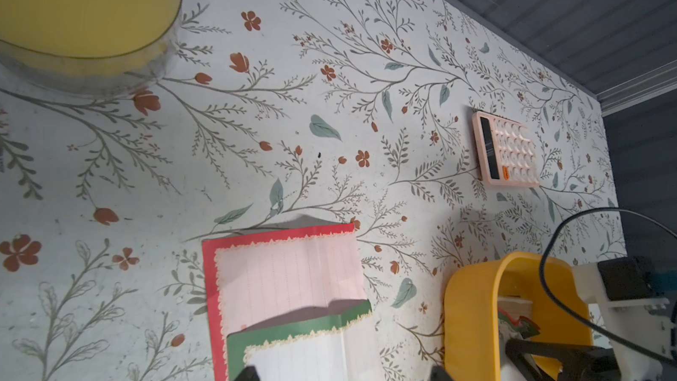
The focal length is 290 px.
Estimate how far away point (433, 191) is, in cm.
30.8
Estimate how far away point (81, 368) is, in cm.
15.3
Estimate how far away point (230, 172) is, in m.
0.207
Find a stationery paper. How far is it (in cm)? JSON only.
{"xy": [281, 272], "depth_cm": 21.1}
